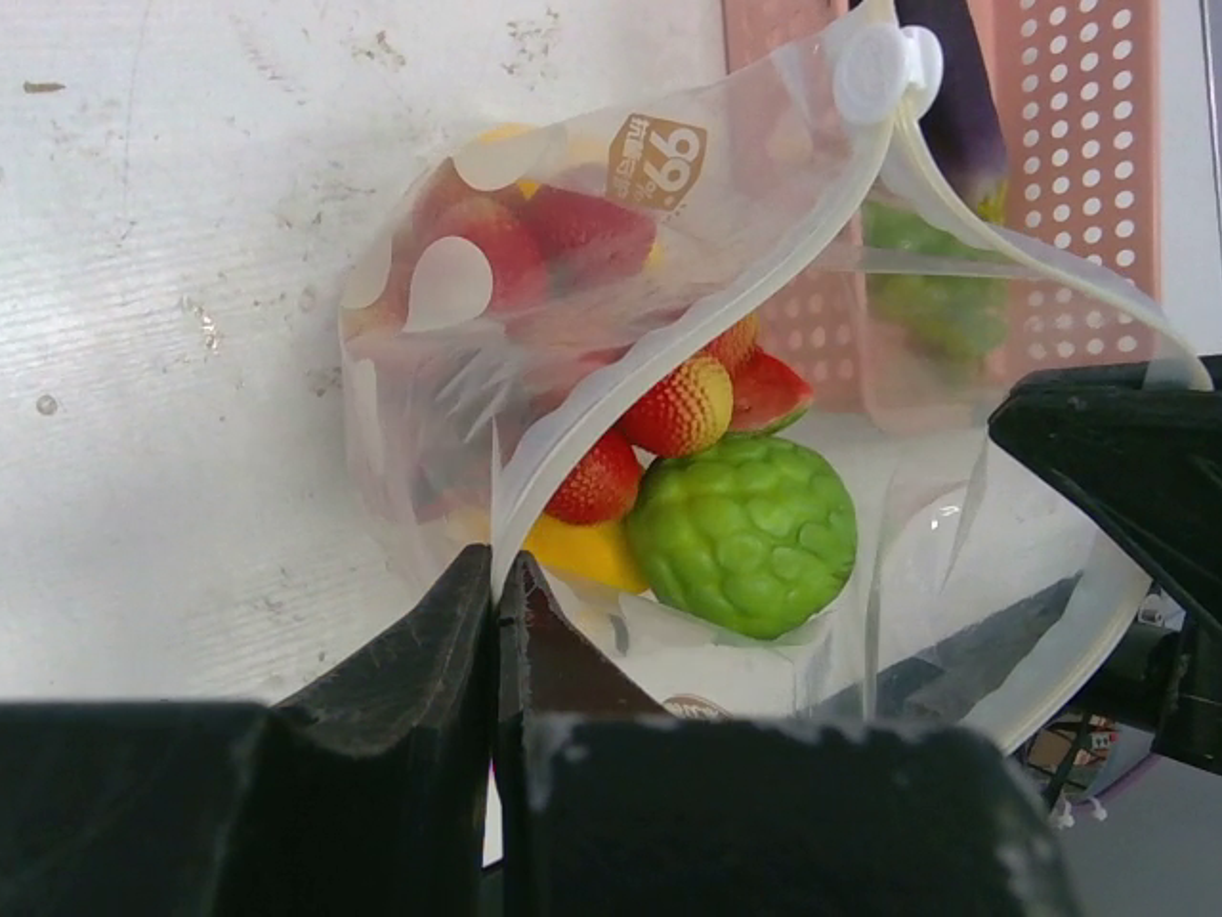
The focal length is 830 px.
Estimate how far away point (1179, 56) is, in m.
0.549
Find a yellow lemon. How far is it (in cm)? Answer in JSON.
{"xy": [577, 549], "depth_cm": 27.1}
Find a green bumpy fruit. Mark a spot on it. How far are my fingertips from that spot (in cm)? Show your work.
Where the fingertips would meet: at (501, 562), depth ≈ 14.9 cm
Green bumpy fruit: at (739, 524), depth ≈ 24.8 cm
Forward = object depth - fingertip depth = 24.8 - 14.9 = 9.9 cm
Right of the fingertips ≈ 6.8 cm
Down from the fingertips ≈ 0.0 cm
Distance = √(forward² + right² + down²) = √(9.9² + 6.8² + 0.0²) = 12.0 cm
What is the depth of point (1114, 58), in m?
0.418
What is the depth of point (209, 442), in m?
0.312
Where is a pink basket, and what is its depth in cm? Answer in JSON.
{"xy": [1077, 85], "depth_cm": 43.5}
